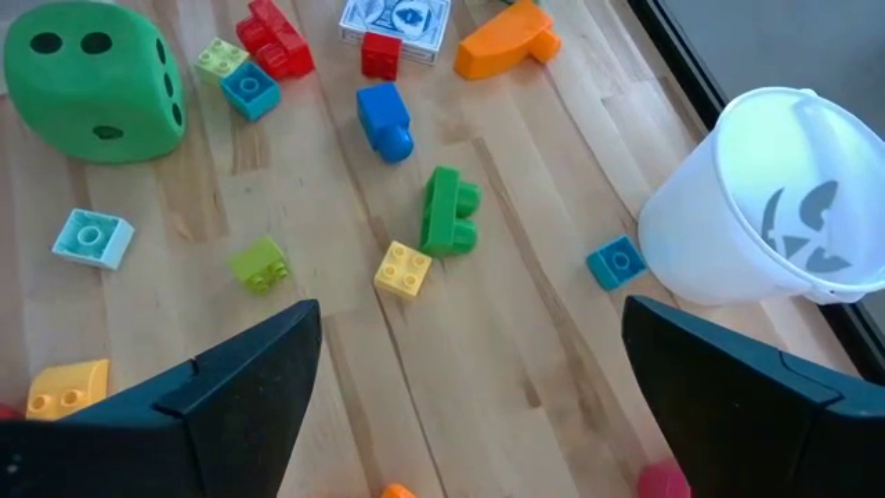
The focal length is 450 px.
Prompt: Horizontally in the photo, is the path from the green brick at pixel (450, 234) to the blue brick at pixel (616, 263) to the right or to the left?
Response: Right.

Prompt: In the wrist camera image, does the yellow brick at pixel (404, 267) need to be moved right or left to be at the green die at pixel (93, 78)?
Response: Left.

